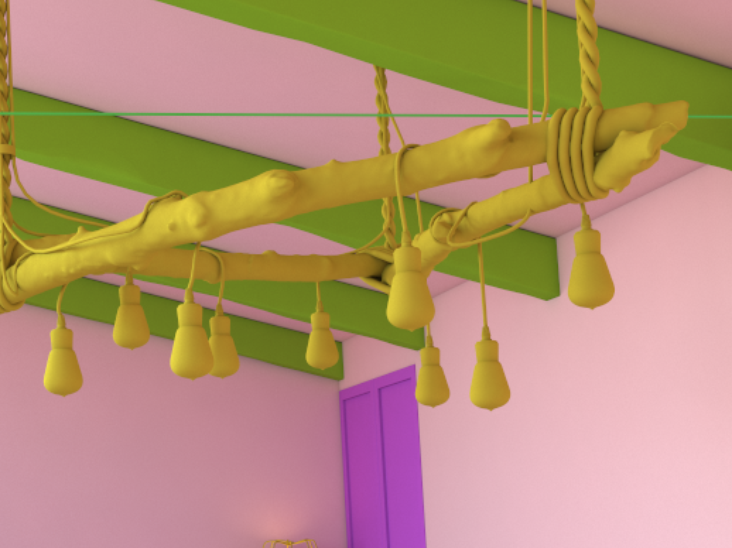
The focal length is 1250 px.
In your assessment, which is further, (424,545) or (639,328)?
(424,545)

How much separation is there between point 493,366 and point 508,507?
360 centimetres

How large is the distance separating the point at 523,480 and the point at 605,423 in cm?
92

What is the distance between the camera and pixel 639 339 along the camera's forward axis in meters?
5.39

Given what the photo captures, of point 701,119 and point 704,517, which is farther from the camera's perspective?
point 704,517

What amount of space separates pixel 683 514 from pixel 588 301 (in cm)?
250

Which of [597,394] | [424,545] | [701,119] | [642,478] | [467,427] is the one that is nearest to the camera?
[701,119]

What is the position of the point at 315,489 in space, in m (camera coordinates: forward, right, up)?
(9.31, -0.37, -1.61)

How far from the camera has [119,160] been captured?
5.55 metres

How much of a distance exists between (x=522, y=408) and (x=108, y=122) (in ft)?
8.31

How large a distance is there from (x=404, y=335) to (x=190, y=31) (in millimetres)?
3505

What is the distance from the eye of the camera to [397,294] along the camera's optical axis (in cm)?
264

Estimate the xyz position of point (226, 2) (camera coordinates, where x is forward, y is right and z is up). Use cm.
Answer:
(370, -41, 79)

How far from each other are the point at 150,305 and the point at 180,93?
4056mm

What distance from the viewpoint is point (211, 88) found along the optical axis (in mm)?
5084

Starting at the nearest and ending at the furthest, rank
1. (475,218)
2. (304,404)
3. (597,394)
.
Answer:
(475,218) < (597,394) < (304,404)

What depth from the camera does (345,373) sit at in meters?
9.37

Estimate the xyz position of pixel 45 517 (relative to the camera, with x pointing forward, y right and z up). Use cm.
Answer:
(867, -228, -173)

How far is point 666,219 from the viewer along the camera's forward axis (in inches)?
205

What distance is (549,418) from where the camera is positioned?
20.2 ft

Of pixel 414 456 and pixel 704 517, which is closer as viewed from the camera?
pixel 704 517

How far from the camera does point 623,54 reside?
405cm

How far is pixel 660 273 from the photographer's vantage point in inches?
206
